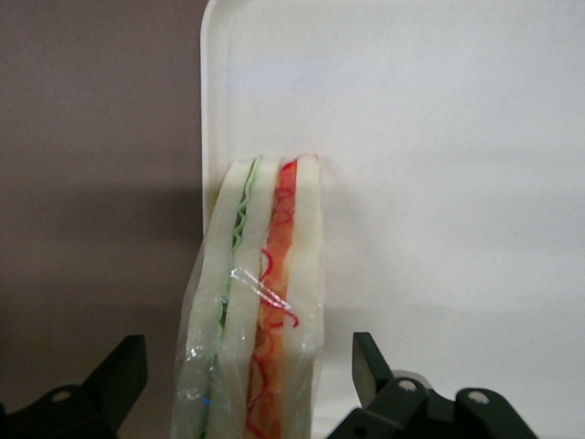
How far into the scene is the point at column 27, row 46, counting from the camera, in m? Depth: 0.189 metres.
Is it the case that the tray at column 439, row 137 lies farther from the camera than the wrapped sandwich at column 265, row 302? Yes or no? Yes.
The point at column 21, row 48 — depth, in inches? Roughly 7.4 inches.
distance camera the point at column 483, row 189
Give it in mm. Maybe 186 millimetres.
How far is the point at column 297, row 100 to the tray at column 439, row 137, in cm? Straight line: 7.6 centimetres.
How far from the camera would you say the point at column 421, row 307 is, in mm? Close to 203 millimetres.
